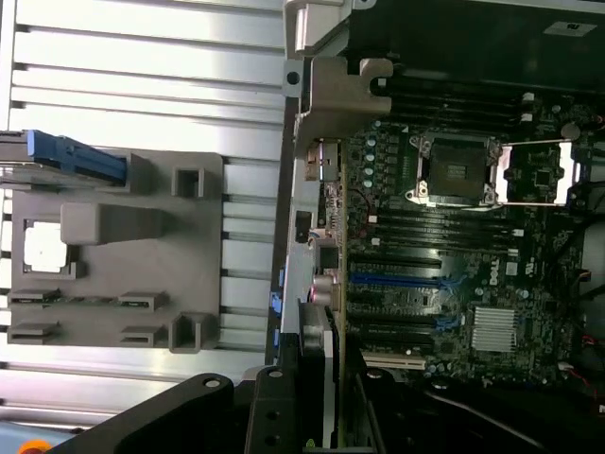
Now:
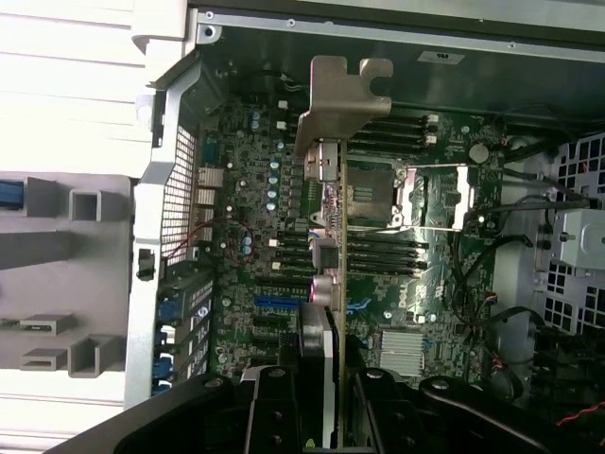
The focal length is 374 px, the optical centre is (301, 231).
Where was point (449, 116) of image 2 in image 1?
[540, 96]
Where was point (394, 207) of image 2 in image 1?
[487, 185]
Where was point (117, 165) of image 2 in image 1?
[208, 144]
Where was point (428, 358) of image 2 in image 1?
[519, 335]
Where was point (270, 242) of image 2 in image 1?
[370, 218]
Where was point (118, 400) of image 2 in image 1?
hidden
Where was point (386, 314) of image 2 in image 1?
[477, 291]
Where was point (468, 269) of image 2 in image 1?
[558, 246]
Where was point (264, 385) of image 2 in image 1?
on the gripper
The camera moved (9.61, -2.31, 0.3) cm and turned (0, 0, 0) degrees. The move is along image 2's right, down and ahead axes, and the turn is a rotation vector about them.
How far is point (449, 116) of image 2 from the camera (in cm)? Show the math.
Same point in image 1: (540, 96)
Lens distortion: small
Without the rotation = (540, 96) rotated by (0, 0, 0) degrees = (540, 96)
Shift in x = 540 - 449 = 91 px
Pixels from centre = 540 - 301 = 239 px
Depth = (focal length · move right - pixels from centre · move ahead) / shift = (374 · 9.61 - 239 · 0.3) / 91 = (3594.14 - 71.7) / 91 = 3522.44 / 91 = 38.7 cm
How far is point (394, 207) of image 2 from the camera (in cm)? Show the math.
Same point in image 1: (487, 185)
Lens distortion: small
Without the rotation = (487, 185) rotated by (0, 0, 0) degrees = (487, 185)
Shift in x = 487 - 394 = 93 px
Pixels from centre = 487 - 301 = 186 px
Depth = (focal length · move right - pixels from centre · move ahead) / shift = (374 · 9.61 - 186 · 0.3) / 93 = (3594.14 - 55.8) / 93 = 3538.34 / 93 = 38.0 cm
